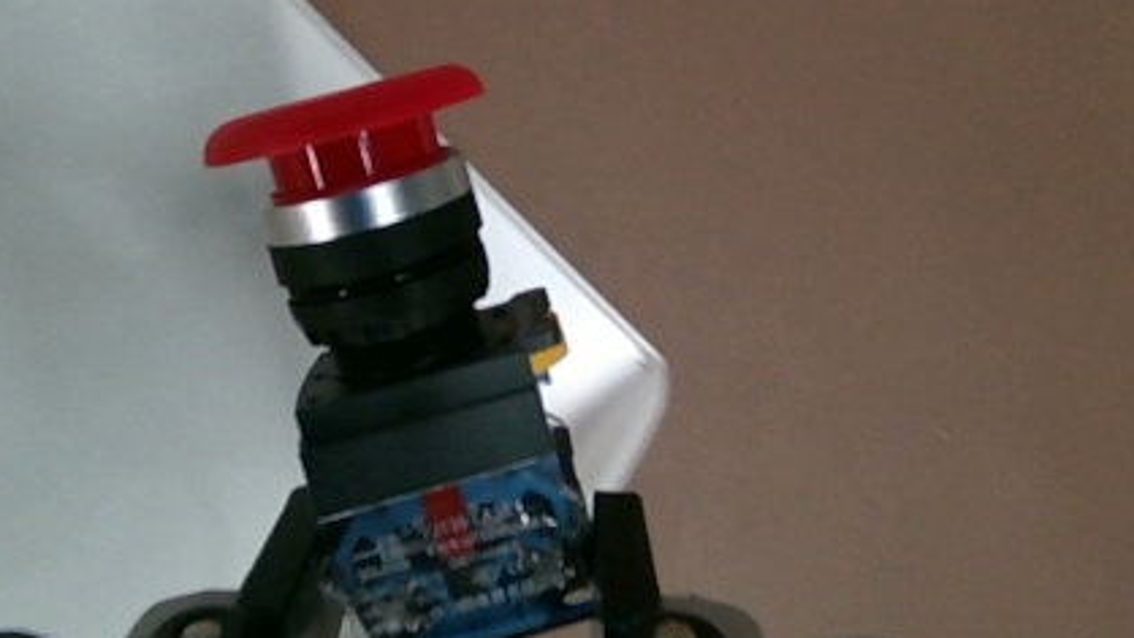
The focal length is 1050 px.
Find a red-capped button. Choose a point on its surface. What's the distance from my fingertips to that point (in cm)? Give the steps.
Where the fingertips would meet: pixel (472, 555), depth ≈ 16.4 cm
Red-capped button: pixel (367, 134), depth ≈ 13.9 cm
Ahead = object depth − fingertip depth = 13.9 − 16.4 = -2.5 cm
Right of the fingertips ≈ -1.2 cm
Down from the fingertips ≈ -6.5 cm
Total distance = √(ahead² + right² + down²) = √((-2.5)² + (-1.2)² + (-6.5)²) = 7.1 cm
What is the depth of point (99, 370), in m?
0.278
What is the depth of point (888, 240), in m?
0.460
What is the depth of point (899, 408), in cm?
45.6
